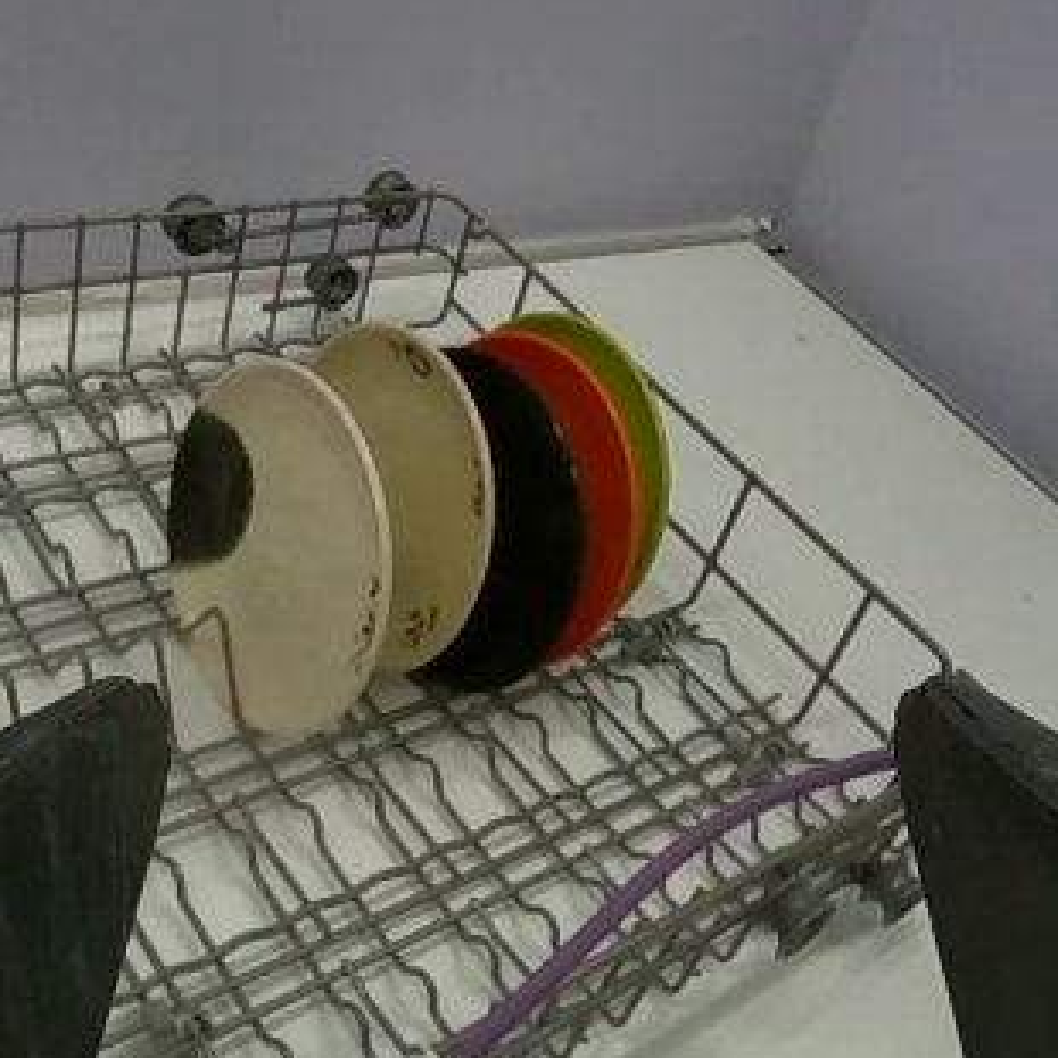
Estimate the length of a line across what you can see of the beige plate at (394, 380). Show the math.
Real size ~ 13.6 cm
Edges: (383, 324), (451, 637)
Size in pixels = sqrt((451 - 383)**2 + (637 - 324)**2) = 320 px
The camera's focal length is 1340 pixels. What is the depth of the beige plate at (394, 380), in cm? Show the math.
Distance = focal length * real size / size in pixels = 1340 * 13.6 / 320 = 57.0 cm
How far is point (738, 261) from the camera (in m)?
1.012
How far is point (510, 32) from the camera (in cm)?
80.4
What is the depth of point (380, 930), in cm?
49.6
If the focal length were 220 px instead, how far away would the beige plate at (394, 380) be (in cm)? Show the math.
Distance = focal length * real size / size in pixels = 220 * 13.6 / 320 = 9.3 cm
